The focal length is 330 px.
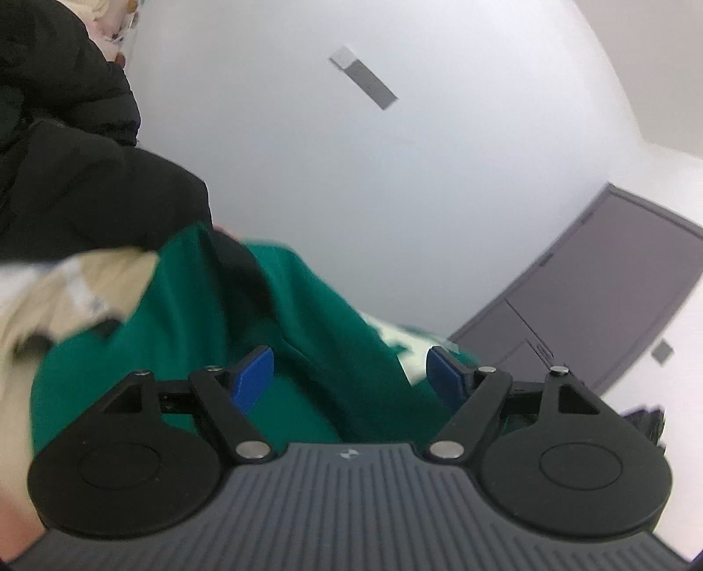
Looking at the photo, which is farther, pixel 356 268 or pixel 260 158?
pixel 356 268

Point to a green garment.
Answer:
[280,334]

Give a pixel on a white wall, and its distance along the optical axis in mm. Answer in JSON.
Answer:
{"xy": [352, 176], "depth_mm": 1434}

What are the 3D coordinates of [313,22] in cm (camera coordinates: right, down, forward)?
(-18.6, -111.3, 107.5)

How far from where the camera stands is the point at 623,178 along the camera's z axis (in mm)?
1585

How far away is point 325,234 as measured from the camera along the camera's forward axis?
5.095 feet

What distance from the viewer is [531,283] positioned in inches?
70.42

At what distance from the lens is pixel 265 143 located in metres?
1.320

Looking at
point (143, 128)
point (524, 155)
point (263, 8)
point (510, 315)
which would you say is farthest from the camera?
point (510, 315)

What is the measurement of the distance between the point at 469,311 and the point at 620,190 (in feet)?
4.342

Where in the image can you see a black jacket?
(79,176)

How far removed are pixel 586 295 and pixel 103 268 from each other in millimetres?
1906

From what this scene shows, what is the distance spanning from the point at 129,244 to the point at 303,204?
1.210 meters

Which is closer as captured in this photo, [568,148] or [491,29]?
[491,29]

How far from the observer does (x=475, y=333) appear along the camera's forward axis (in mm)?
1890

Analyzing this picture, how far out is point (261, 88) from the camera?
120.1 cm

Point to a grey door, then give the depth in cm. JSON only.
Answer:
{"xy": [615, 298], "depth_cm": 129.0}

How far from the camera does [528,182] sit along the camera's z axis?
5.003 ft

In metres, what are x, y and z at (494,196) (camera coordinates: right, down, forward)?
(0.709, -0.434, 1.542)

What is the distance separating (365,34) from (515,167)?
0.981 m

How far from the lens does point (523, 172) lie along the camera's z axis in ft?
4.917
